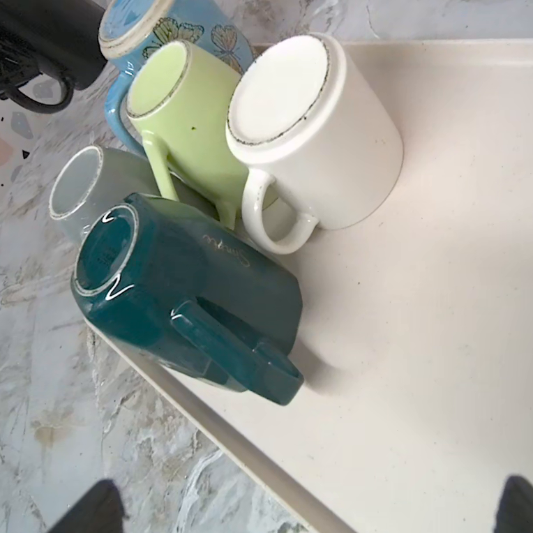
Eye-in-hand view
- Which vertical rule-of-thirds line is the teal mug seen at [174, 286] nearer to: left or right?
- left
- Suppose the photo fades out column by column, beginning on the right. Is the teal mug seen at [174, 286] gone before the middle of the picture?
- no
